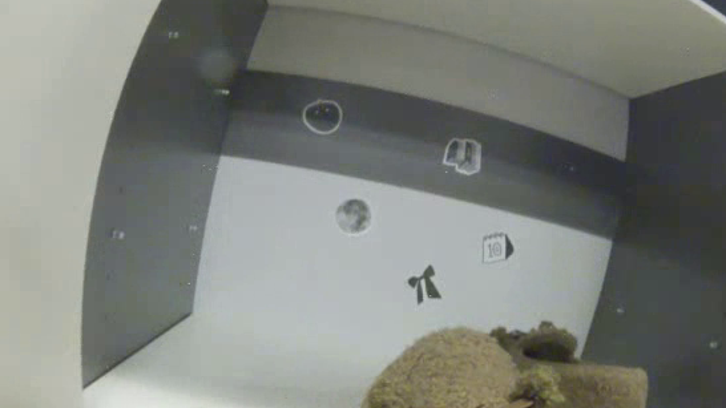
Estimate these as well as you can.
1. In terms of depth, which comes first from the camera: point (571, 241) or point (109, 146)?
point (109, 146)
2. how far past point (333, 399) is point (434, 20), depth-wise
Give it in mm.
around 118 mm
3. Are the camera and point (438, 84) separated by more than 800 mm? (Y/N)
N
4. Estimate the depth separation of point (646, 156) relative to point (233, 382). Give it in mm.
around 135 mm
